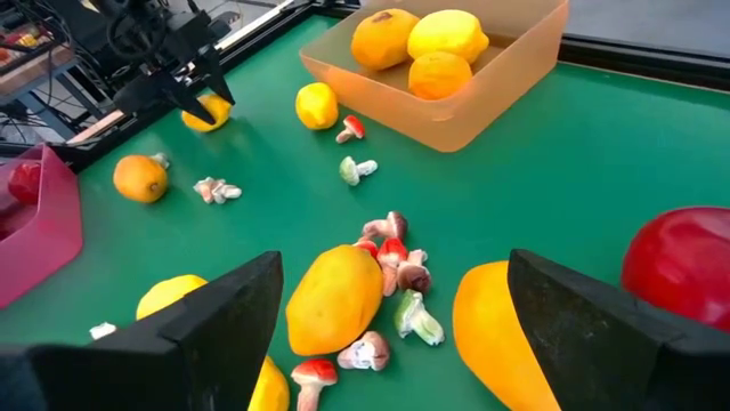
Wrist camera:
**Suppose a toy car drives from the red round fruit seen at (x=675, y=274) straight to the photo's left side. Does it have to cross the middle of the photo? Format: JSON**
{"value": "yes"}

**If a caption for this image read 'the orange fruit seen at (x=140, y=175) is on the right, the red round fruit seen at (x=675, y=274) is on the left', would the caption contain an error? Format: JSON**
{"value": "yes"}

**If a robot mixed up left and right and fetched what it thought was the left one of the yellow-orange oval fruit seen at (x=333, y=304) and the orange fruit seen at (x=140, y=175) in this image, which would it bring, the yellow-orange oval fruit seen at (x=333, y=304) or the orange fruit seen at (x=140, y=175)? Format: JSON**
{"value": "the yellow-orange oval fruit"}

